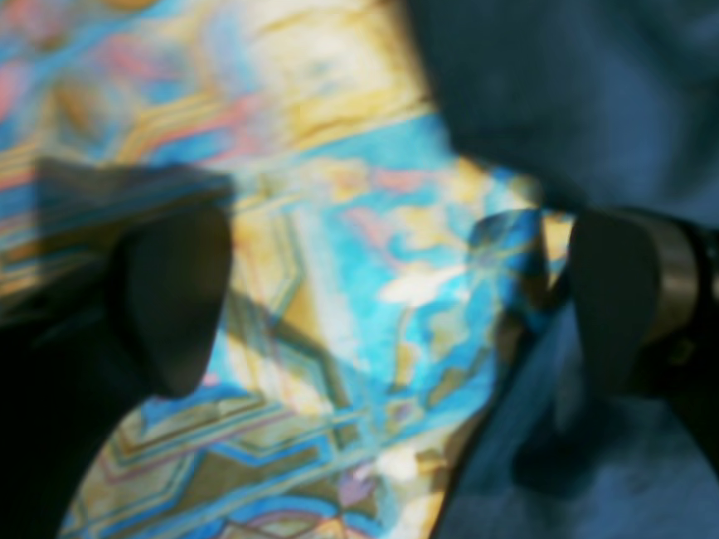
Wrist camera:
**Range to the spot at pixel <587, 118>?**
12.9 centimeters

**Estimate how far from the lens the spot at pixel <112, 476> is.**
12.9 centimeters

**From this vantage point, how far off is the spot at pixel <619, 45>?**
12.9 centimeters

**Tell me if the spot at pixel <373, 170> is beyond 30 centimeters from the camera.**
no

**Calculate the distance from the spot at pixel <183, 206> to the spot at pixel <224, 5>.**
5.3 centimeters

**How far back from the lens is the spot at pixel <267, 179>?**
12.5 centimeters

